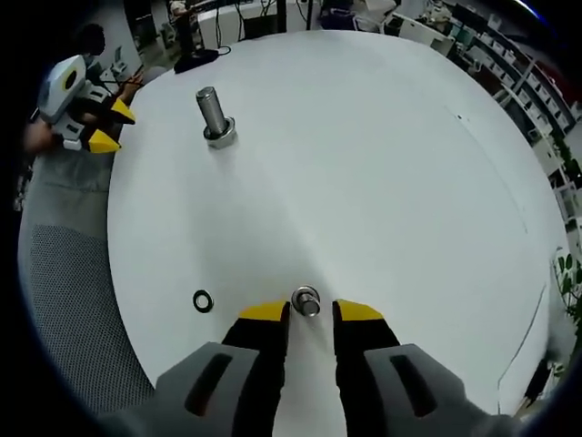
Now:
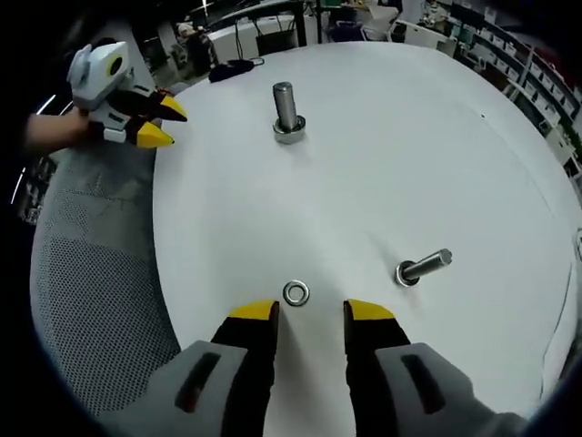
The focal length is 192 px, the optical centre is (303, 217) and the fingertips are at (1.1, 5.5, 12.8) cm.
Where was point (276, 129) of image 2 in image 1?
[206, 135]
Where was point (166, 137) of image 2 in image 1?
[114, 142]
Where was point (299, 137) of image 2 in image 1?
[229, 142]
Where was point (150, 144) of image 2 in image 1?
[101, 150]
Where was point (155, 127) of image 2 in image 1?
[104, 134]
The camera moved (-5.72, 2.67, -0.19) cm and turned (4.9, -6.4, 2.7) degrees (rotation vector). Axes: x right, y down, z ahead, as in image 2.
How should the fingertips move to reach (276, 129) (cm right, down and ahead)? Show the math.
Same point in image 1: (206, 135)
Lens distortion: too large to triangulate
Depth ≈ 19.4 cm
Right of the camera ≈ -2.9 cm
Down from the camera ≈ -9.6 cm
Offset = (right, down, depth) − fingertips = (-2.9, -9.6, 19.4) − (1.1, 5.5, 12.8) = (-4.0, -15.1, 6.6) cm
Is that point where the fingertips would close? no
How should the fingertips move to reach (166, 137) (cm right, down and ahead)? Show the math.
Same point in image 1: (114, 142)
Lens distortion: too large to triangulate
Depth ≈ 16.6 cm
Right of the camera ≈ -15.8 cm
Down from the camera ≈ -9.3 cm
Offset = (right, down, depth) − fingertips = (-15.8, -9.3, 16.6) − (1.1, 5.5, 12.8) = (-16.9, -14.8, 3.8) cm
Is that point where the fingertips would close? no
